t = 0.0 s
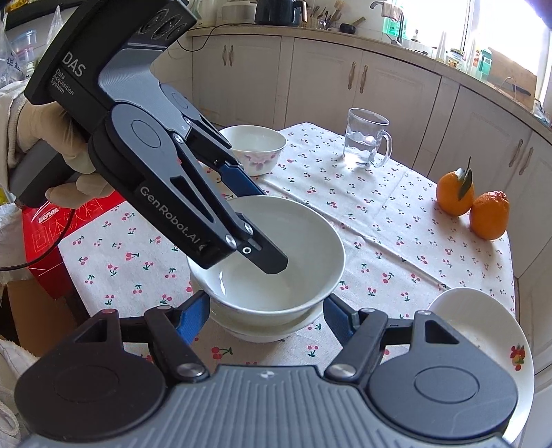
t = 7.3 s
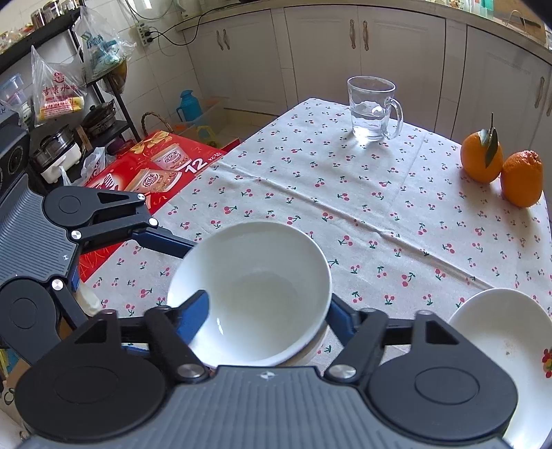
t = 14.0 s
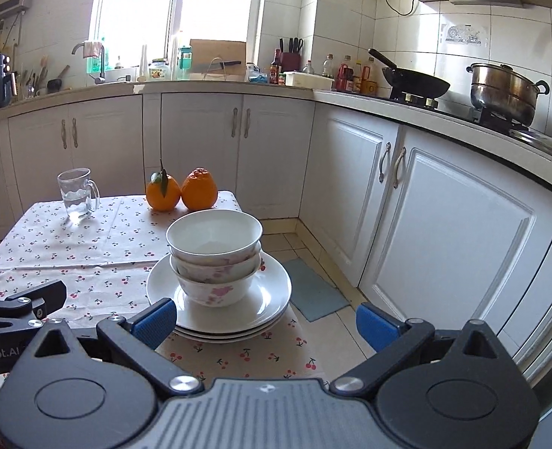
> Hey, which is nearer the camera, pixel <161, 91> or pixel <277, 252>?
Pixel <161, 91>
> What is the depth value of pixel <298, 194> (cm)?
154.8 centimetres
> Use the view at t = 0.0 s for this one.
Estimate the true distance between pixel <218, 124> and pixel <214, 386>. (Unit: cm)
188.8 centimetres
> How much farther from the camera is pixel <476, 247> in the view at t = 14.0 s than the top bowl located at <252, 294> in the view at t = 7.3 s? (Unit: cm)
41.3 centimetres
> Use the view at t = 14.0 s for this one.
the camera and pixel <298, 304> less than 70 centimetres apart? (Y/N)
N
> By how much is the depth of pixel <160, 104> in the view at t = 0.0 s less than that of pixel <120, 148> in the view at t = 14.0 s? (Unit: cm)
98.8 centimetres
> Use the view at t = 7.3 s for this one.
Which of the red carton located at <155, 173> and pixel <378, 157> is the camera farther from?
The red carton located at <155, 173>
